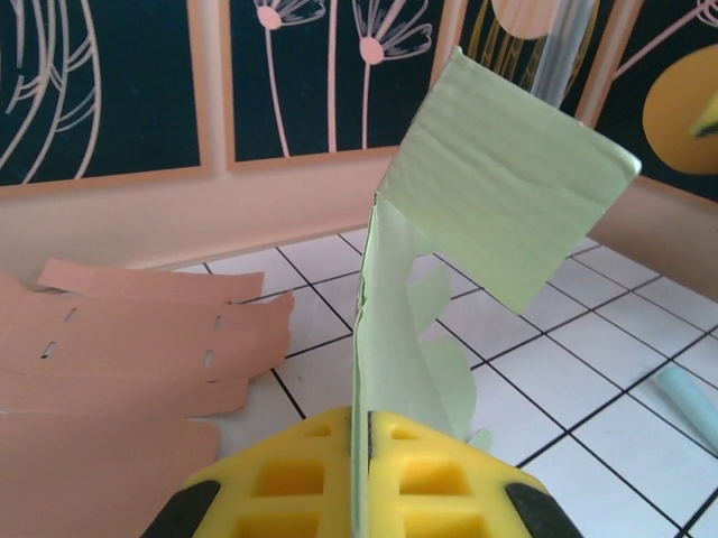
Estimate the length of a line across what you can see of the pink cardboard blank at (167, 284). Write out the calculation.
Actual size ≈ 22.6 cm
Endpoints: (41, 276), (260, 291)
Apparent size = √((260 − 41)² + (291 − 276)²) = 220 px
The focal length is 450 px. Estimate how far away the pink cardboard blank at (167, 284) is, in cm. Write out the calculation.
Distance = focal length × actual size / apparent size = 450 × 22.6 / 220 = 46.2 cm
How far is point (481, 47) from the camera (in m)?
0.69
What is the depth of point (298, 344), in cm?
45.6
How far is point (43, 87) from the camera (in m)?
0.42
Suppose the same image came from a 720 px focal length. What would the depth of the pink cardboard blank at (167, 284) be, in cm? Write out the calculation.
Distance = focal length × actual size / apparent size = 720 × 22.6 / 220 = 74.0 cm
